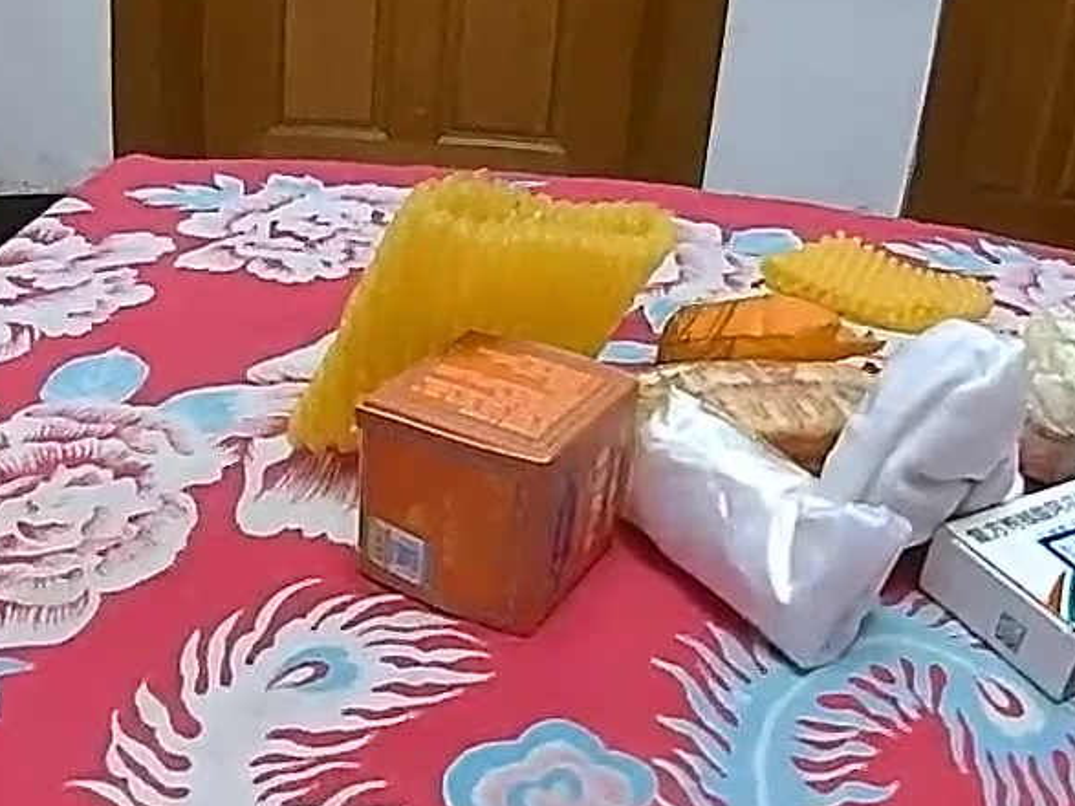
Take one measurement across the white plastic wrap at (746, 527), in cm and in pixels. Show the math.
Physical size ≈ 3.3 cm
Opposite edges: (711, 591), (785, 460)
Apparent size = √((785 - 711)² + (591 - 460)²) = 150 px
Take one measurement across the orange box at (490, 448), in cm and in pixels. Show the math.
Physical size ≈ 6.3 cm
Opposite edges: (457, 614), (512, 340)
Apparent size = √((512 - 457)² + (614 - 340)²) = 279 px
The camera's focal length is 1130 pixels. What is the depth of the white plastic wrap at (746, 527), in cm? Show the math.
Distance = focal length × physical size / apparent size = 1130 × 3.3 / 150 = 24.9 cm
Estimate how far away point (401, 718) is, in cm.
21.6
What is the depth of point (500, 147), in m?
1.93
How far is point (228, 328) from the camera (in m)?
0.36
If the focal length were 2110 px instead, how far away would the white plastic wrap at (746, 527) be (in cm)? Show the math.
Distance = focal length × physical size / apparent size = 2110 × 3.3 / 150 = 46.4 cm
